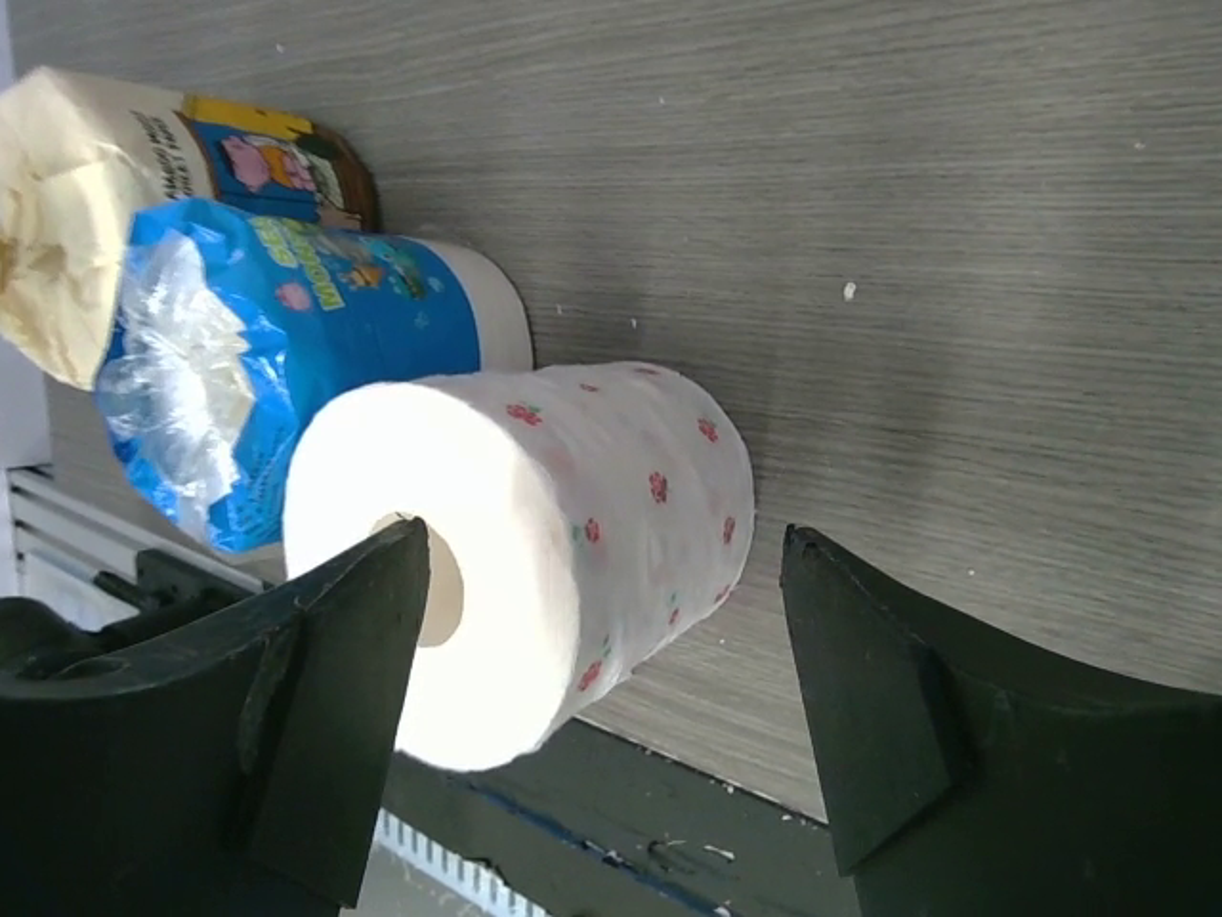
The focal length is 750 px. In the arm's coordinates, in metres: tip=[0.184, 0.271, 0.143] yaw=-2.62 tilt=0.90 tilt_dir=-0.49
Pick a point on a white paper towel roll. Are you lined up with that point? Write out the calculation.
White paper towel roll: at (583, 497)
Spot straight below the gripper: (812, 468)
Error right in the picture ≈ -0.021 m
Error up in the picture ≈ 0.004 m
Picture right, in the arm's axes = (cos(yaw), sin(yaw)) = (cos(-2.62), sin(-2.62)) = (-0.867, -0.498)
Picture up, in the arm's axes = (-sin(yaw), cos(yaw)) = (0.498, -0.867)
Move = error right × picture right + error up × picture up = -0.021 × (-0.867, -0.498) + 0.004 × (0.498, -0.867) = (0.020, 0.007) m
Goal = tip + move = (0.184, 0.271) + (0.020, 0.007) = (0.204, 0.278) m
Distance to move = √(0.020² + 0.007²) = 0.021 m
Lined up (within 0.02 m)? 0.021 ≥ 0.02, so no
